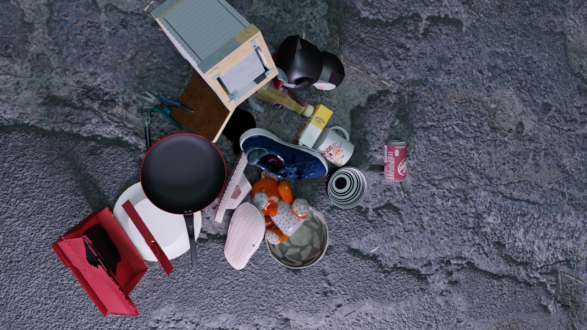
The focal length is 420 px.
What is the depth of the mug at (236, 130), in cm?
109.2
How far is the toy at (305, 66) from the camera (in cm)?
108.8
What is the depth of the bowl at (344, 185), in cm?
120.7
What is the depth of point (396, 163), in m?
1.202
